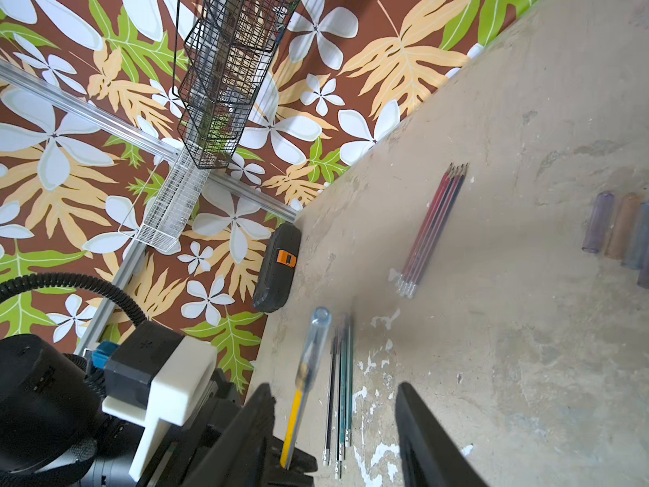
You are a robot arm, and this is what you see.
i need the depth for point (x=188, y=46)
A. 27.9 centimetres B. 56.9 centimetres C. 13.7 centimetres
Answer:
B
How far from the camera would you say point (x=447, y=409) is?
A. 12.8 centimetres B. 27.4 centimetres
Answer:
B
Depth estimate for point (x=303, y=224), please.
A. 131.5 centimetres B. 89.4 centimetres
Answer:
B
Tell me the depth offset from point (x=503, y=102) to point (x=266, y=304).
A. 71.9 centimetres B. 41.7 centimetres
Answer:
B
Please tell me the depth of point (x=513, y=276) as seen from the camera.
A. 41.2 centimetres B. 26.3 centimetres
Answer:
B
